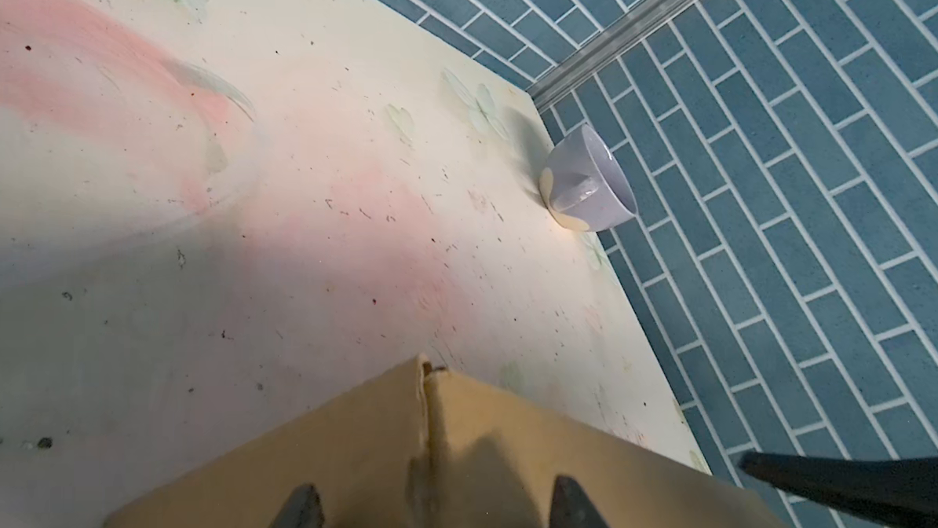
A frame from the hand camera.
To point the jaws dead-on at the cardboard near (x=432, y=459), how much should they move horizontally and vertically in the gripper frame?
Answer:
Go 0.1 cm right and 0.8 cm up.
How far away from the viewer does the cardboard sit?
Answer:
The cardboard sits about 9.3 cm away.
